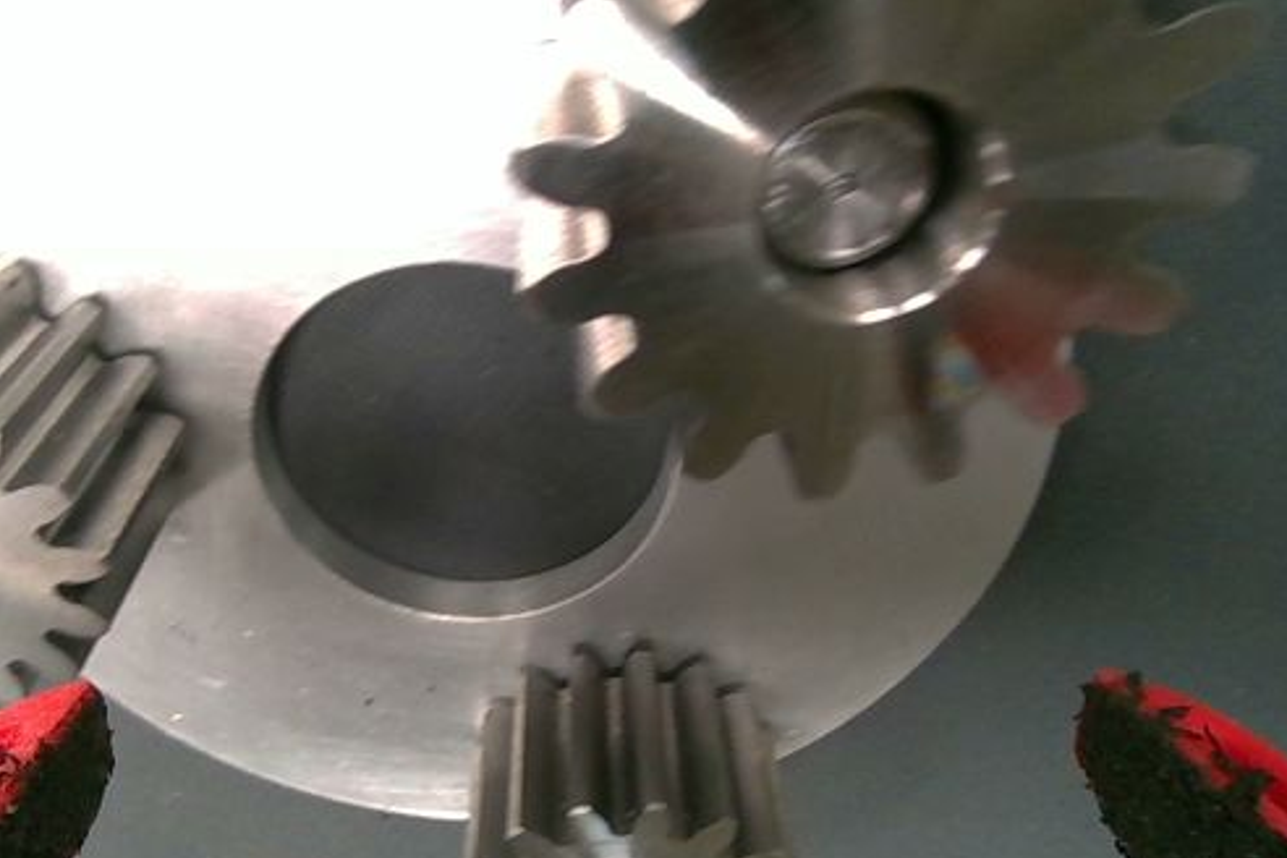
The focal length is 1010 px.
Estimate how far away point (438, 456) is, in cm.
12.6
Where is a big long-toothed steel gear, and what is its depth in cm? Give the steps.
Location: (856, 158)
Opposite edges: (519, 162), (1246, 162)
Apparent size = 1246 - 519 = 727 px
True size: about 4.9 cm
Depth = focal length * true size / apparent size = 1010 * 4.9 / 727 = 6.8 cm
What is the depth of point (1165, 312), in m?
0.074
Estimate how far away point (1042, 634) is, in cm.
14.2
